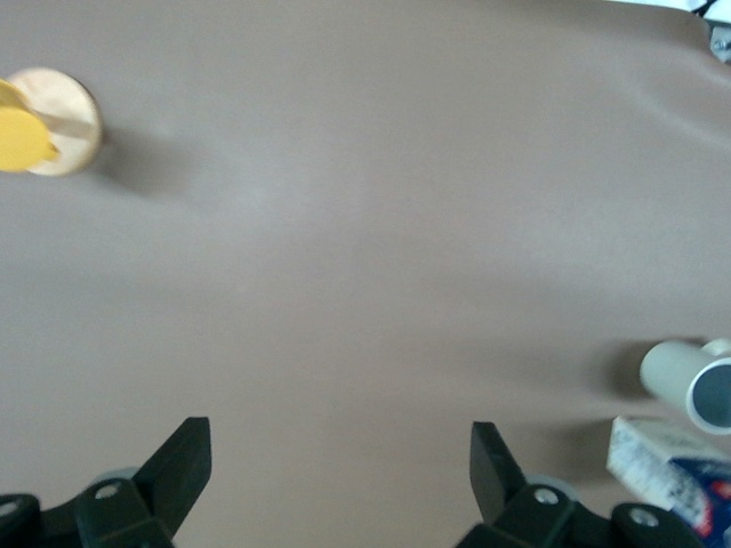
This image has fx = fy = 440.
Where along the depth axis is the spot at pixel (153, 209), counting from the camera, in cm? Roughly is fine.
Roughly 57 centimetres
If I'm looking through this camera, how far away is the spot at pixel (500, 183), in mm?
Roughly 552 millimetres
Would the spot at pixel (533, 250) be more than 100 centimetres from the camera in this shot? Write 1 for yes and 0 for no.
0
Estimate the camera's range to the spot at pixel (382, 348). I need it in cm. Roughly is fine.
Roughly 58 centimetres
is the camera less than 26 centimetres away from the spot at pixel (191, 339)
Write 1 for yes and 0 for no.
0
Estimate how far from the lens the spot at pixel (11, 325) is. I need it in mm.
Roughly 593 millimetres
